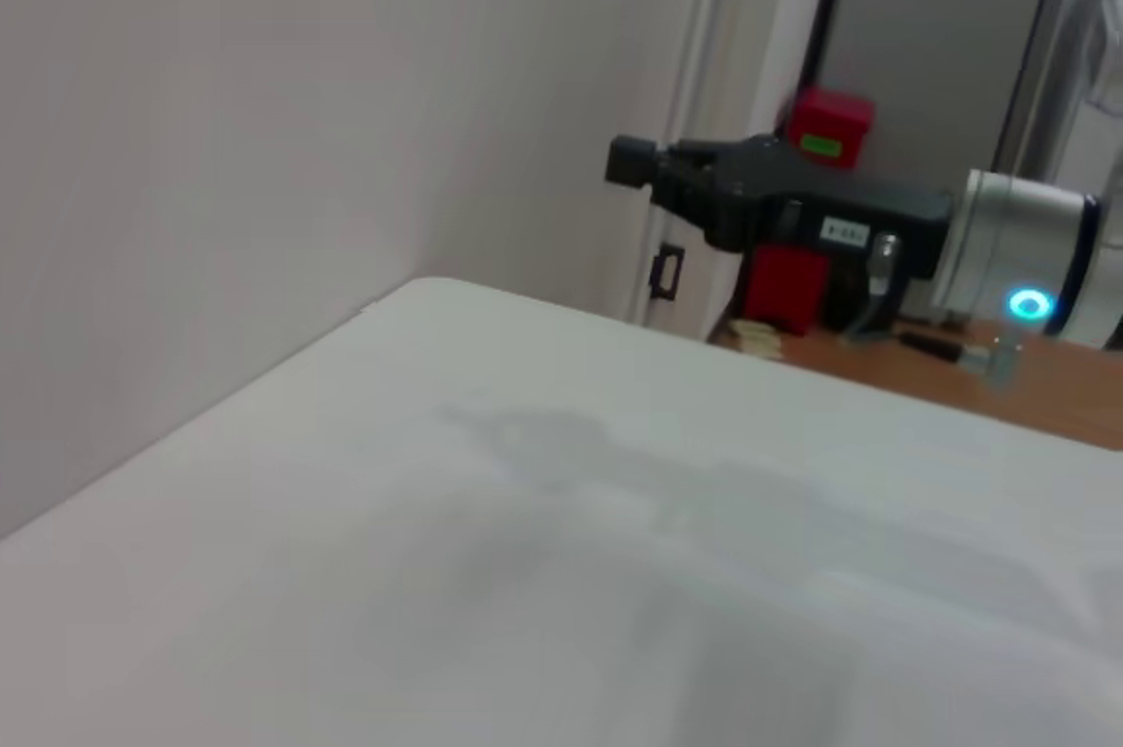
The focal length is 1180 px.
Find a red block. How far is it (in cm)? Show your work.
Location: (830, 127)
Edges: (791, 111), (864, 139)
Apparent size = √((864 - 791)² + (139 - 111)²) = 78 px
Actual size ≈ 17.8 cm
Distance from the camera = focal length · actual size / apparent size = 1180 · 17.8 / 78 = 269.3 cm
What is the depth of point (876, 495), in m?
0.606
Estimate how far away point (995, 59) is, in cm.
284.3
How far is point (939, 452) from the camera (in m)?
0.667
